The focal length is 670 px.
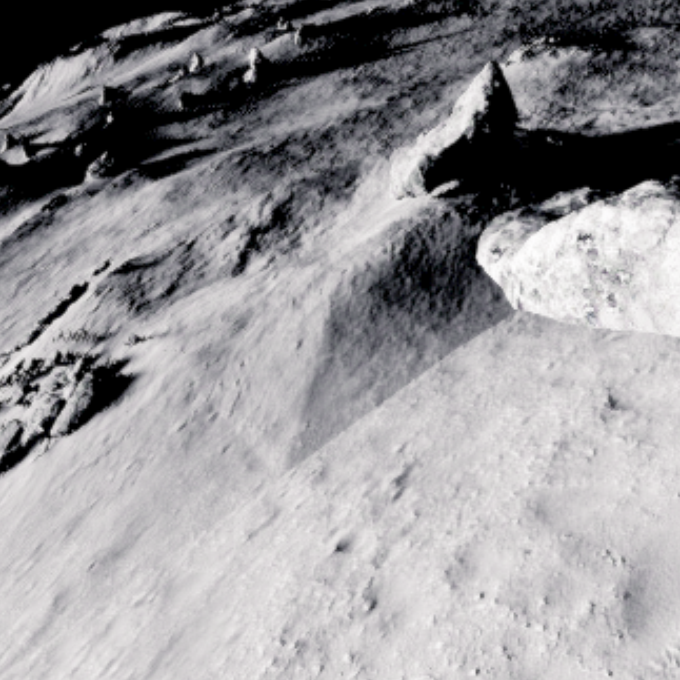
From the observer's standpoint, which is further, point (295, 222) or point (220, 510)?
point (295, 222)

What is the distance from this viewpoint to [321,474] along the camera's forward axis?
458 inches

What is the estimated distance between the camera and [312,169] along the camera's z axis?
4481 cm

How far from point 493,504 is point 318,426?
5249mm

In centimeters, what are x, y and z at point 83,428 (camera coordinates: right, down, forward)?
(-695, 235, 1787)

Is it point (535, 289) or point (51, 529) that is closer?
point (535, 289)

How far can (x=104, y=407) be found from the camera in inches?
716

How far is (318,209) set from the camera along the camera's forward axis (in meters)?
28.5

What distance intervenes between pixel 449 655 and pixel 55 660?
22.8ft

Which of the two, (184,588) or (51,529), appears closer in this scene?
(184,588)

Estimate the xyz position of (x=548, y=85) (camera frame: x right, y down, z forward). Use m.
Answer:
(14.20, -17.58, 46.63)

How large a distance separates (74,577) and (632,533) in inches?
383

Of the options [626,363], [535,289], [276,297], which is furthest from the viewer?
[276,297]

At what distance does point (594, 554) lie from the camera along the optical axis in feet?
22.2

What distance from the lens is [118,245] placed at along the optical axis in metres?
43.5

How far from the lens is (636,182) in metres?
18.2

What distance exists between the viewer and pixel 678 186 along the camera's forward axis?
10.9 metres

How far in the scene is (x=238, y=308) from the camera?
828 inches

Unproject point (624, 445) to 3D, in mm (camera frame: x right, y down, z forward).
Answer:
(3369, 1244, 8235)

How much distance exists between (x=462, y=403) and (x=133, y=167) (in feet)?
207

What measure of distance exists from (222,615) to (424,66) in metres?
76.1

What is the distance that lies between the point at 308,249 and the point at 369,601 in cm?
1774

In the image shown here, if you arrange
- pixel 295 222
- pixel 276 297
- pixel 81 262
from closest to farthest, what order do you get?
pixel 276 297, pixel 295 222, pixel 81 262
